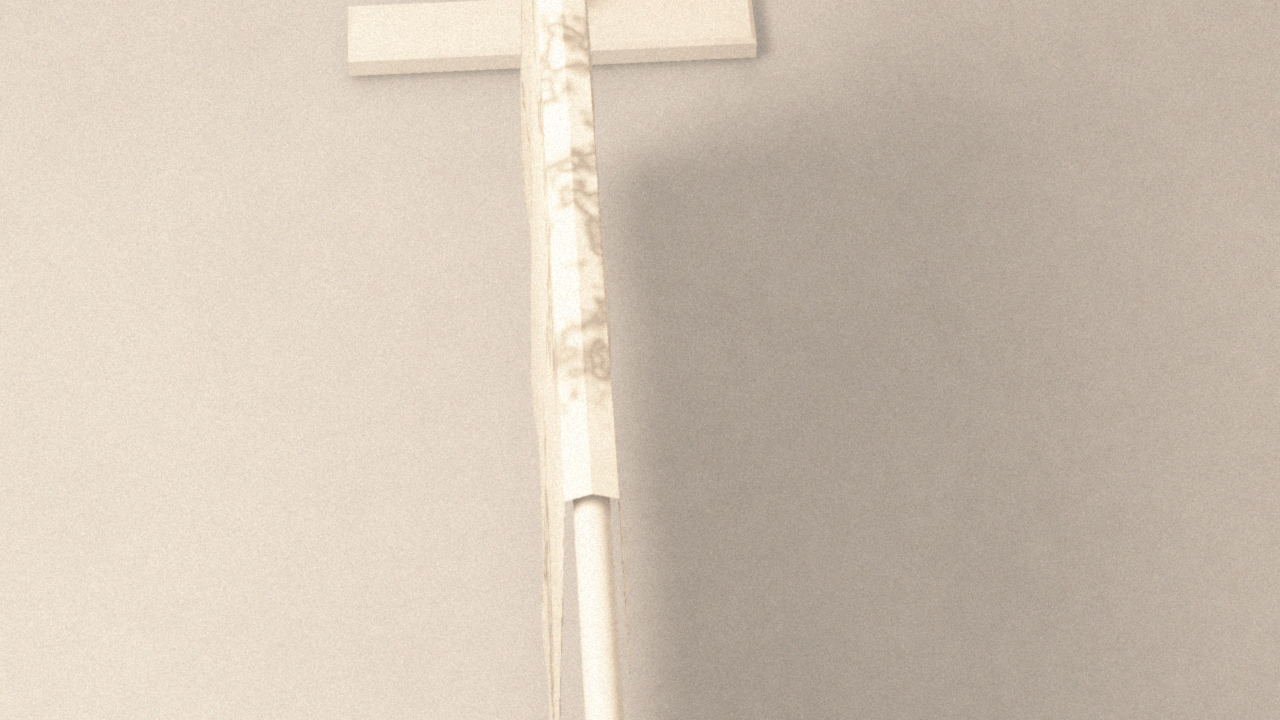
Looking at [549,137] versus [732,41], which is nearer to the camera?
[549,137]

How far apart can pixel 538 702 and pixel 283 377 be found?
6.42 inches

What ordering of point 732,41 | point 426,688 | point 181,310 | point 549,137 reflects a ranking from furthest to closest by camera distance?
point 732,41
point 181,310
point 426,688
point 549,137

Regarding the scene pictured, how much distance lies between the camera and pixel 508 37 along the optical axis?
1022 mm

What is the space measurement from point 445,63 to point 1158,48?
0.282 metres

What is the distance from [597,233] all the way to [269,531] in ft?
0.941

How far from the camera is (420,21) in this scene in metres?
1.027

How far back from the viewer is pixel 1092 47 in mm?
1035

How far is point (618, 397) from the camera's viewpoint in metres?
0.932

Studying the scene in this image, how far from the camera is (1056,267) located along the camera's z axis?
968 mm

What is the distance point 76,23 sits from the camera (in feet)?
3.422

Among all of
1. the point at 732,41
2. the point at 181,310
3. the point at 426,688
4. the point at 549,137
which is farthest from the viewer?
the point at 732,41

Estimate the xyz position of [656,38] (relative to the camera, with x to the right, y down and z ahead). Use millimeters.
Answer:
(6, -126, 1021)

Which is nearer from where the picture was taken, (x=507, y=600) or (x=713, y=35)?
(x=507, y=600)

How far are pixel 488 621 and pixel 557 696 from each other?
18.3 centimetres

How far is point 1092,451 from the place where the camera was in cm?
91.8

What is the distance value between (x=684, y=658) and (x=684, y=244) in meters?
0.178

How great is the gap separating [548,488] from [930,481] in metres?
0.227

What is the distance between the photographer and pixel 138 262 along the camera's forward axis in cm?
97.0

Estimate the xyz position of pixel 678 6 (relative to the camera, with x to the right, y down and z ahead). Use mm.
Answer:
(15, -140, 1032)

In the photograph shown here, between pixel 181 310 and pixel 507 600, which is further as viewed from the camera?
pixel 181 310

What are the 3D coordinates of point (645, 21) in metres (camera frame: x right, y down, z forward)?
(0.002, -0.133, 1.027)

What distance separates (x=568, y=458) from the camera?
24.08 inches
